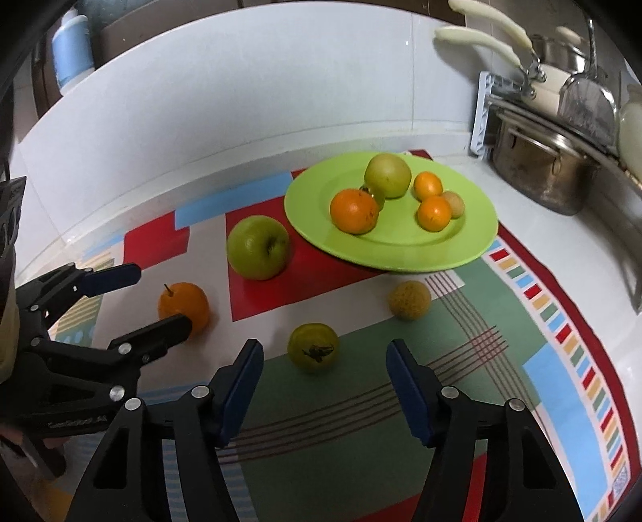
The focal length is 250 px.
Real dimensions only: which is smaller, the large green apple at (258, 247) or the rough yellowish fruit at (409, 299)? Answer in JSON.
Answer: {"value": "rough yellowish fruit"}
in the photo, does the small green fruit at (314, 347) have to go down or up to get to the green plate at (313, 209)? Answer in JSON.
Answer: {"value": "up"}
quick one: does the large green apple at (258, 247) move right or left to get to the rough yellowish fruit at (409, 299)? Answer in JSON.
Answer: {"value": "right"}
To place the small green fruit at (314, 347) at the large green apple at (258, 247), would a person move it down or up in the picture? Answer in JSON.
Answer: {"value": "up"}
